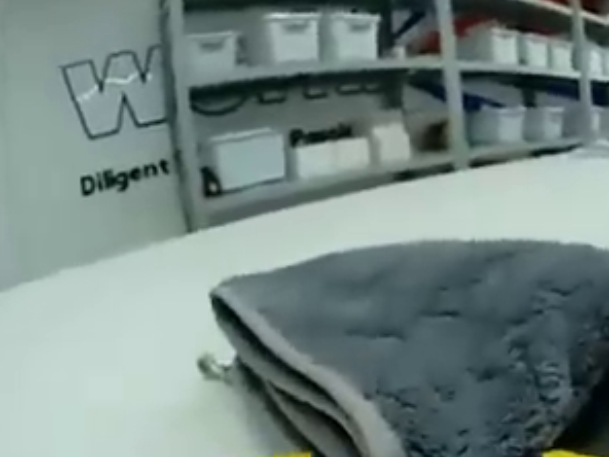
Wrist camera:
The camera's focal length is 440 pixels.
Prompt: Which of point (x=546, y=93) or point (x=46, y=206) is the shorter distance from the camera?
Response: point (x=46, y=206)

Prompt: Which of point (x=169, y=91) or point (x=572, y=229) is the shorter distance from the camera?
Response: point (x=572, y=229)

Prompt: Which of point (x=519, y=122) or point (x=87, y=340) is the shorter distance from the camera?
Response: point (x=87, y=340)

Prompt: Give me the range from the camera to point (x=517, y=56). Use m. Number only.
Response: 2.76

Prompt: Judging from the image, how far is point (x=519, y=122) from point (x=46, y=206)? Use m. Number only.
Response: 3.21

